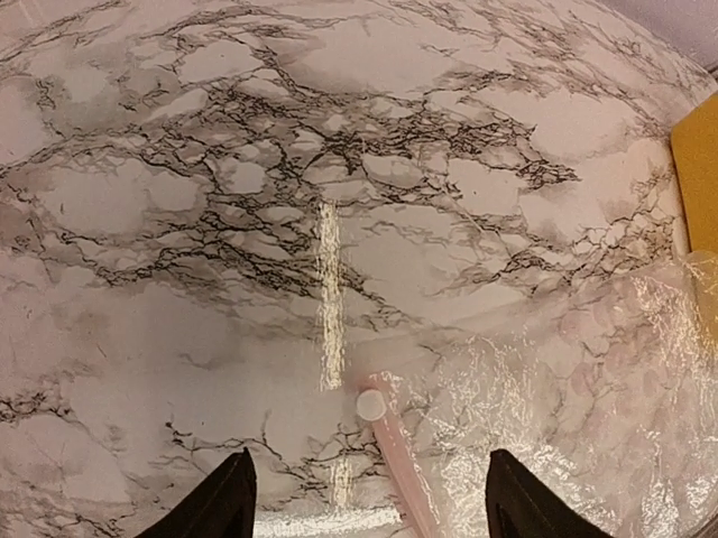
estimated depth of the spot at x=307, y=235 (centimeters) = 21.2
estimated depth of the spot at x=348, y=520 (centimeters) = 18.4
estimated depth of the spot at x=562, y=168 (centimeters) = 27.0
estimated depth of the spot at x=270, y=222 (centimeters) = 20.8
